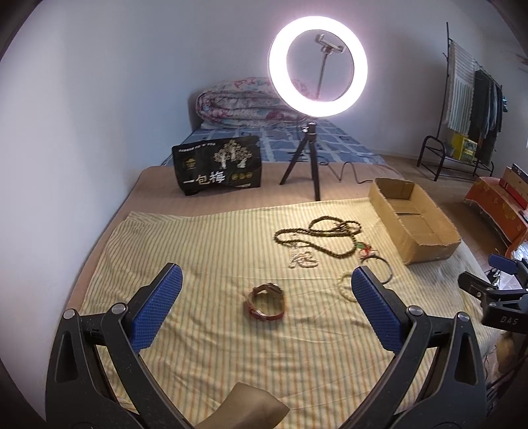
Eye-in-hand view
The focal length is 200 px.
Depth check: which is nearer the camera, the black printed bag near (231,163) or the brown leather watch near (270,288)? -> brown leather watch
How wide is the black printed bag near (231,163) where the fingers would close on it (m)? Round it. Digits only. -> 0.12
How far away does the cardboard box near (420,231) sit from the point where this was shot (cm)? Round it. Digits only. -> 41
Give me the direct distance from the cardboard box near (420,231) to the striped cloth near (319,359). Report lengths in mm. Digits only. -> 410
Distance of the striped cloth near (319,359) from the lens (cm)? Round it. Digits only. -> 21
